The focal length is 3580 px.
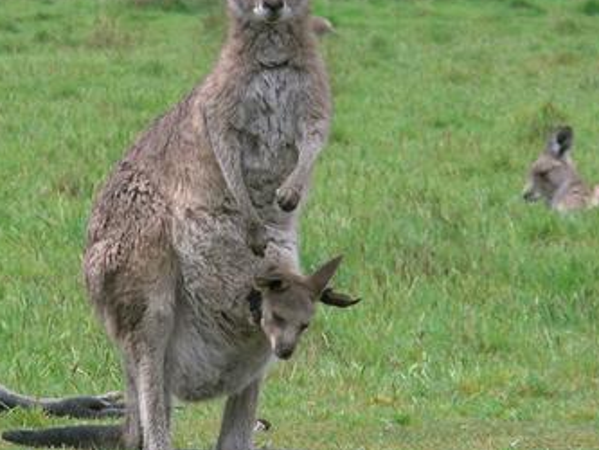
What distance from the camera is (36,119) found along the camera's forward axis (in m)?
31.6

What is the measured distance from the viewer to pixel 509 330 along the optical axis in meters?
19.5

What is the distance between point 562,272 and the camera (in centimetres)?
2142

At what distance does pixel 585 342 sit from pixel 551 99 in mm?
15325

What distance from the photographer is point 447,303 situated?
20.5 metres

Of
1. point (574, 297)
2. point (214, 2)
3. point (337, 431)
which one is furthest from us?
point (214, 2)

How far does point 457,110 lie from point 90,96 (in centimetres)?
345

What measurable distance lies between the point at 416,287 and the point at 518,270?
0.99 metres

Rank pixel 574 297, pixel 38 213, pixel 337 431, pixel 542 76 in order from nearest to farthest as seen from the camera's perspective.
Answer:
pixel 337 431 → pixel 574 297 → pixel 38 213 → pixel 542 76

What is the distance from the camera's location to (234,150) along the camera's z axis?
14.0m

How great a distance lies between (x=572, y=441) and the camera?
14986 millimetres

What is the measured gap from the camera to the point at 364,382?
58.8ft

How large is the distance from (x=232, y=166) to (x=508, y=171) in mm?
15276

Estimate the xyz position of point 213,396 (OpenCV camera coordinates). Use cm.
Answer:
(-33, 66, 1379)

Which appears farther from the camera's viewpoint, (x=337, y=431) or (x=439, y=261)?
(x=439, y=261)

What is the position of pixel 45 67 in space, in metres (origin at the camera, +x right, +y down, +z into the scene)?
(-2.57, -1.60, 36.21)

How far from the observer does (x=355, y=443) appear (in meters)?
15.3

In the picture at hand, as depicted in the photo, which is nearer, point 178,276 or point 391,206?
point 178,276

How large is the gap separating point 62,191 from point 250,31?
469 inches

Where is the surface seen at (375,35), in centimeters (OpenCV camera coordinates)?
(84, -212, 4000)

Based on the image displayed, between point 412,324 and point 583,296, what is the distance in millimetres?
1408

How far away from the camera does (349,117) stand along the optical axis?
3252 cm

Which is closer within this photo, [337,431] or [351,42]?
[337,431]
